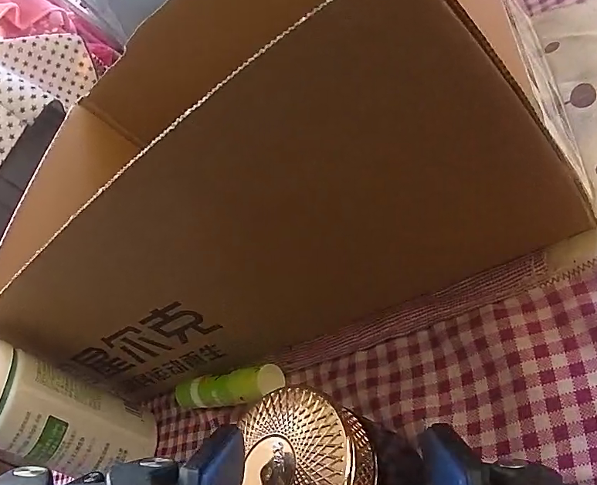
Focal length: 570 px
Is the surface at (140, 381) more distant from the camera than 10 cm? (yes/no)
Yes.

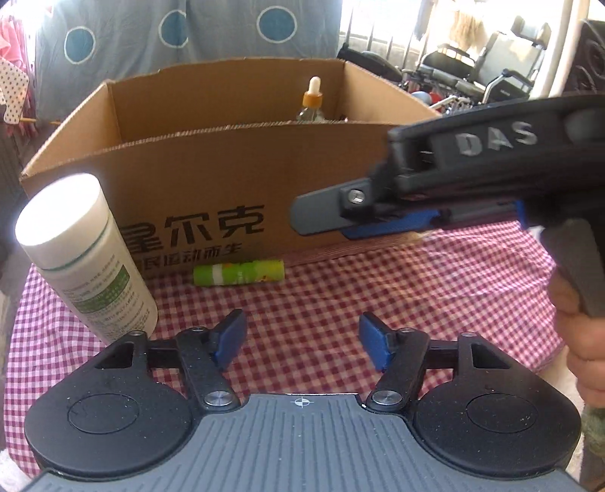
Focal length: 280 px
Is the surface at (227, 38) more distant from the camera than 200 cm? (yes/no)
No.

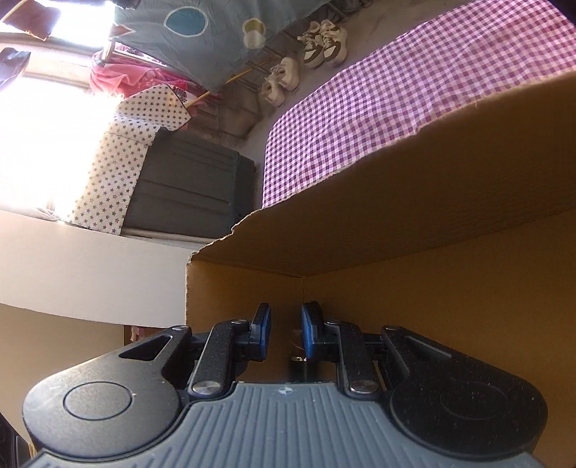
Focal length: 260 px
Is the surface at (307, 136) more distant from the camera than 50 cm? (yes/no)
No.

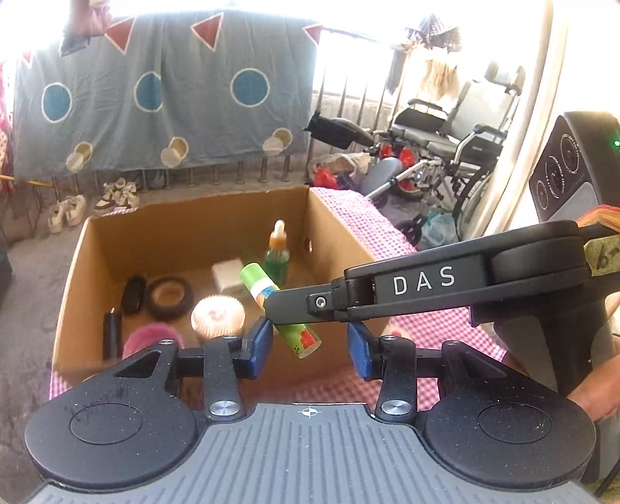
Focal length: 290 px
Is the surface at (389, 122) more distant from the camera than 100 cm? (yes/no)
Yes.

